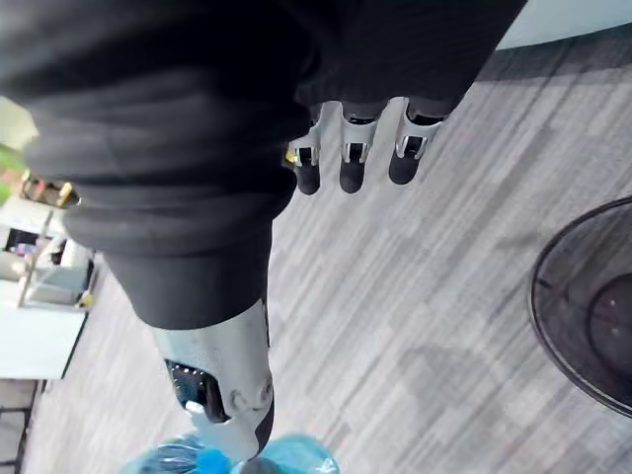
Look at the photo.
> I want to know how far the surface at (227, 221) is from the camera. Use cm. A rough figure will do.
6
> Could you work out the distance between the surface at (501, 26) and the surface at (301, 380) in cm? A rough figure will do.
94
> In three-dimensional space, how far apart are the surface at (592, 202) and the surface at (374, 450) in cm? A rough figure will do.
66
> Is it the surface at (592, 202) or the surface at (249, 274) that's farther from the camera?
surface at (592, 202)
